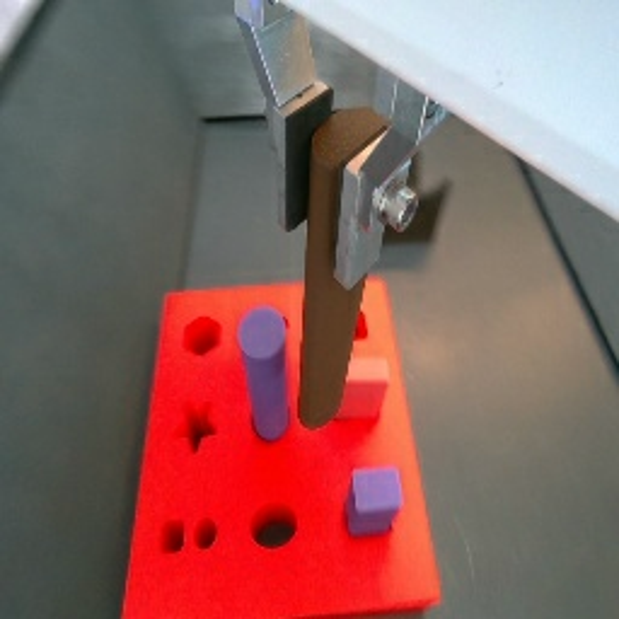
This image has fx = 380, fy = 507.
Measured from the camera, the purple cylinder at column 262, row 334 is 0.254 meters away.
The actual length of the purple cylinder at column 262, row 334 is close to 0.099 meters.
A grasp on the purple cylinder at column 262, row 334 requires a jaw opening of about 0.025 meters.
